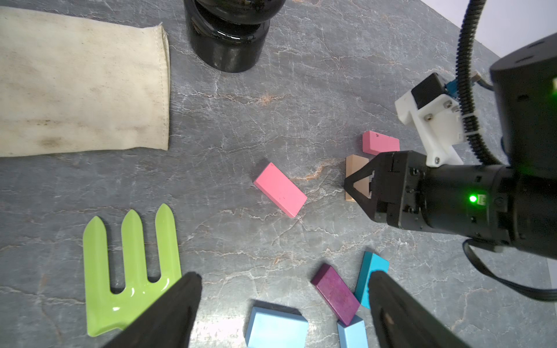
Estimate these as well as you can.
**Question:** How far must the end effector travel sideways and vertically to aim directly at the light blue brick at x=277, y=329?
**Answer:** left by 3 mm, down by 134 mm

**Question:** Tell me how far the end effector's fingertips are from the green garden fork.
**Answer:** 164 mm

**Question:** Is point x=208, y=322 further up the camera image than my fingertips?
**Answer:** no

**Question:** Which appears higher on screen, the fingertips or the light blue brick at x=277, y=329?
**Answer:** the fingertips

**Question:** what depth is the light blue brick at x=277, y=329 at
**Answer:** 197 mm

